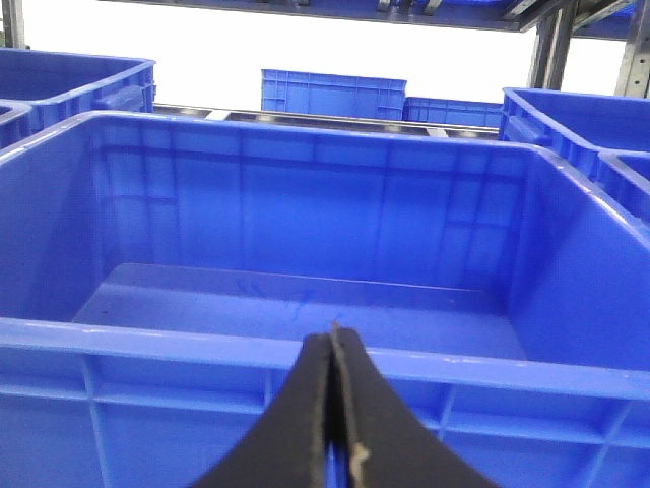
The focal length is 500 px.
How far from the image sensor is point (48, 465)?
0.714ft

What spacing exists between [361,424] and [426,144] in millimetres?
400

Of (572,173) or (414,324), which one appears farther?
(414,324)

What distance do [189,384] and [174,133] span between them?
31.7cm

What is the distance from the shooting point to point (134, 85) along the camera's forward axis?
2.202 feet

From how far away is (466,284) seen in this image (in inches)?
20.11

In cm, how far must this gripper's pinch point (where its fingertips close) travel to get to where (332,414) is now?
2.2

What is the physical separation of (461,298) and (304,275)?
0.529 ft

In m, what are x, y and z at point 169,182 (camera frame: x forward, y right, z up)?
(0.479, -0.153, 0.049)

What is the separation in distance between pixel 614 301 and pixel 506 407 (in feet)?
0.56

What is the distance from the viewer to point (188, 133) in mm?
458

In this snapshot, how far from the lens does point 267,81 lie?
1.38m

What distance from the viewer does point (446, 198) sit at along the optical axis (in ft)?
1.55

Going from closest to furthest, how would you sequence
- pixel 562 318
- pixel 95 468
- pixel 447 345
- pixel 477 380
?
pixel 477 380
pixel 95 468
pixel 562 318
pixel 447 345

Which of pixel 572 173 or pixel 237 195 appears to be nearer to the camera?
pixel 572 173

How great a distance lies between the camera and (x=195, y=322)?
44.0cm

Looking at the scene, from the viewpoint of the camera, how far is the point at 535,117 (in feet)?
1.92

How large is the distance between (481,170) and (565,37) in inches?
57.71

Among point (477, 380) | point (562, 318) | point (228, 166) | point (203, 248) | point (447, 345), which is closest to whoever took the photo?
point (477, 380)

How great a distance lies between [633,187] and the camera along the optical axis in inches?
15.52

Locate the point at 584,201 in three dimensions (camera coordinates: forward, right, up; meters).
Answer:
(0.360, 0.184, 0.023)

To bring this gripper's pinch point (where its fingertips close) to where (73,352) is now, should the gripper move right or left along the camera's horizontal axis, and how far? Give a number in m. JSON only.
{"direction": "left", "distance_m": 0.093}

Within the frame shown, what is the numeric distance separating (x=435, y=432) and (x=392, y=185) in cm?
30.1

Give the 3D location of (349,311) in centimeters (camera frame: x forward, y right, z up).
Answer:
(47.1, 2.0, -7.4)

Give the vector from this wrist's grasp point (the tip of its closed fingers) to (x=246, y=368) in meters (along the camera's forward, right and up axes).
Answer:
(0.068, -0.031, -0.018)

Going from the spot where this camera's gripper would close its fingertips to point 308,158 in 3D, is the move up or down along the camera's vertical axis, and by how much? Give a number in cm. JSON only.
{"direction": "up", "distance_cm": 10.2}

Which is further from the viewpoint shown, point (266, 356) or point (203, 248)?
point (203, 248)
